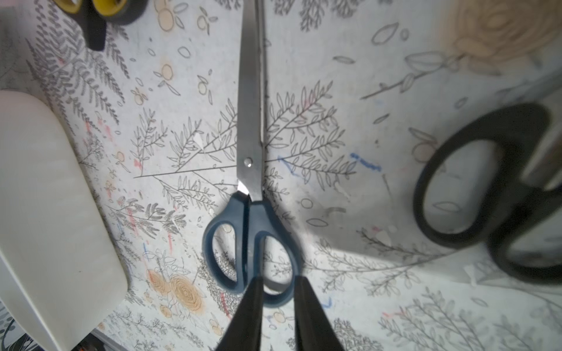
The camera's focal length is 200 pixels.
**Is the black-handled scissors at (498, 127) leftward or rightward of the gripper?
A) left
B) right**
B)

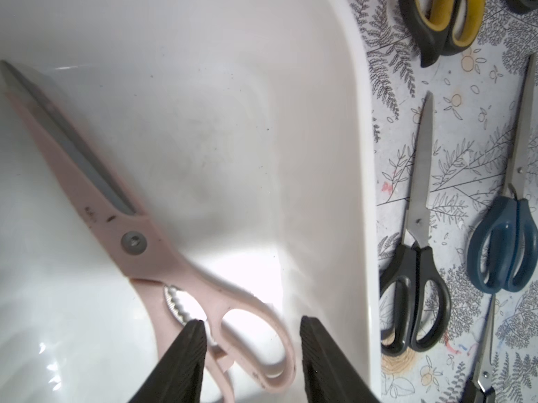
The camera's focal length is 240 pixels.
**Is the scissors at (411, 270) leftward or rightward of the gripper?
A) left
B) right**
B)

